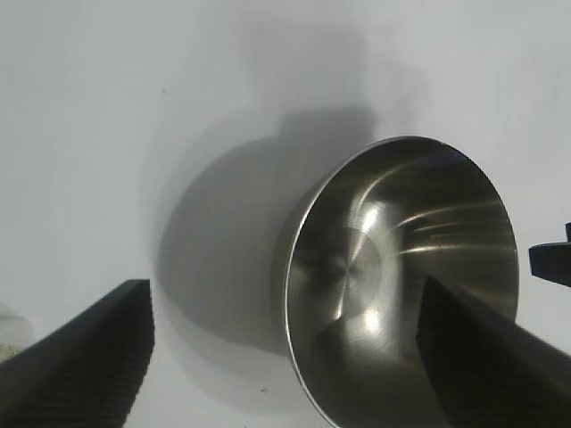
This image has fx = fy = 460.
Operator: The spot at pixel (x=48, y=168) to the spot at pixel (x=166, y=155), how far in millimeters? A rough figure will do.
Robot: 80 mm.
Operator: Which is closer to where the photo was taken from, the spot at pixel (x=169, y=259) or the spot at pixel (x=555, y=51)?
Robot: The spot at pixel (x=169, y=259).
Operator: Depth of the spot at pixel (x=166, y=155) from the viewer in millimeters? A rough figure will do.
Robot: 353 mm.
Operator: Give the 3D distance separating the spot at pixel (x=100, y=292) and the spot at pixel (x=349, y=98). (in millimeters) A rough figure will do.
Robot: 260 mm.
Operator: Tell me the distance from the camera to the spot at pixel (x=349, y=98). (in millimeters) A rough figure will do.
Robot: 415 mm.
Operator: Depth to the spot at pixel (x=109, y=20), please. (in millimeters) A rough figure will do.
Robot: 336 mm.
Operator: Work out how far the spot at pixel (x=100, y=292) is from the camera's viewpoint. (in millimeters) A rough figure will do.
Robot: 332 mm.
